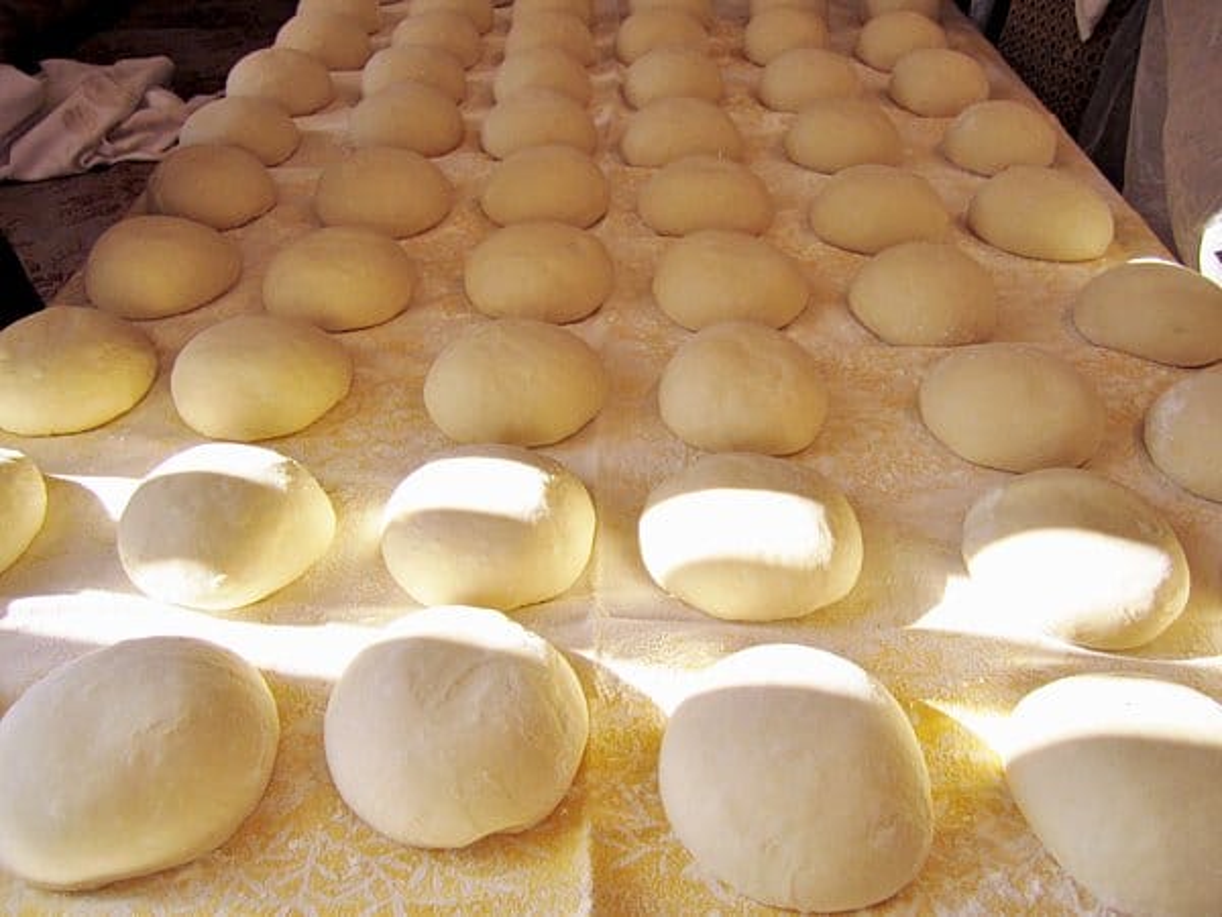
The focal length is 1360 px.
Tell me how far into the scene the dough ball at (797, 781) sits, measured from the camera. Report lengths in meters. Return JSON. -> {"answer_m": 0.584}
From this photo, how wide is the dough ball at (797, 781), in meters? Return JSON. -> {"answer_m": 0.125}
